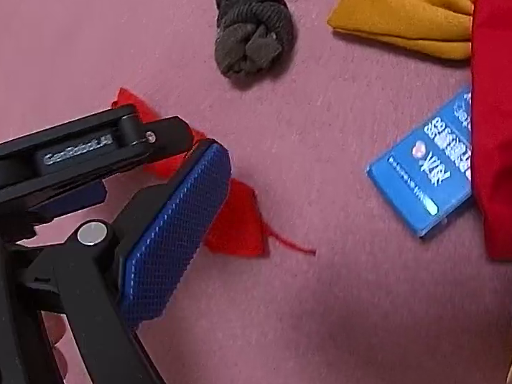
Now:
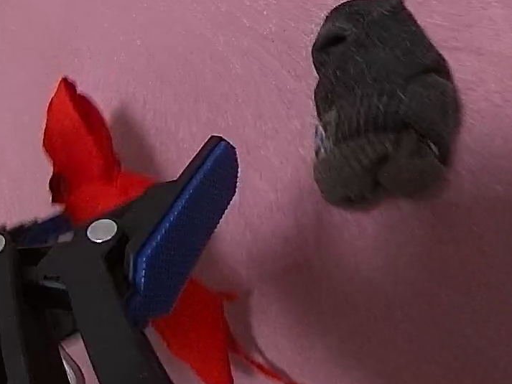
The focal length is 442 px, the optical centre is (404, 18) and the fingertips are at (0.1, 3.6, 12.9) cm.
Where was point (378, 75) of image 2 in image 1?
out of view
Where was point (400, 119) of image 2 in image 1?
[255, 15]
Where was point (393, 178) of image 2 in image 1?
[253, 50]
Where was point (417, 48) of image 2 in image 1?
out of view
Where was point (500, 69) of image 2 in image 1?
[318, 7]
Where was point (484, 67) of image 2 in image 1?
[309, 7]
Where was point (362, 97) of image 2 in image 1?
[237, 8]
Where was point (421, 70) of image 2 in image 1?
out of view
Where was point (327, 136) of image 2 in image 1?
[220, 31]
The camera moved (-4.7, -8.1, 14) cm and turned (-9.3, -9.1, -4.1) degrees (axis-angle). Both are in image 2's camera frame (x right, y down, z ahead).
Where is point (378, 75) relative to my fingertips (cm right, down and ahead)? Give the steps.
In image 1: out of view, so can't triangulate
Depth by eye ≈ 14.1 cm
Right of the camera = (x − centre x) × depth ÷ focal length = (378 − 404) × 14.1 ÷ 442 = -0.8 cm
Down from the camera = (y − centre y) × depth ÷ focal length = (75 − 18) × 14.1 ÷ 442 = 1.8 cm
From the fingertips = (right, down, depth) − fingertips = (-0.8, 1.8, 14.1) − (0.1, 3.6, 12.9) = (-0.9, -1.8, 1.2) cm
Would the fingertips close on that exact spot? no
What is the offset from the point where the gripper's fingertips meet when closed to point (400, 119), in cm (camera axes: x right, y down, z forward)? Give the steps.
In image 1: (255, 15)
Lens distortion: small
Without the rotation = (255, 15) rotated by (9.3, 9.1, 4.1) degrees = (331, -64)
Parallax in y = -64 − 119 = -183 px
Pixels from centre = -64 − 18 = -82 px
Depth = (focal length × move down − pixels from centre × move ahead) ÷ parallax = (442 × (-8.1) − (-82) × 14) ÷ (-183) = (-3580.2 − (-1148)) ÷ (-183) = -2432.2 ÷ (-183) = 13.3 cm
Right of the camera = (x − centre x) × depth ÷ focal length = (400 − 404) × 13.3 ÷ 442 = -0.1 cm
Down from the camera = (y − centre y) × depth ÷ focal length = (119 − 18) × 13.3 ÷ 442 = 3.0 cm
From the fingertips = (right, down, depth) − fingertips = (-0.1, 3.0, 13.3) − (0.1, 3.6, 12.9) = (-0.2, -0.6, 0.4) cm
Would the fingertips close on that exact spot? maybe
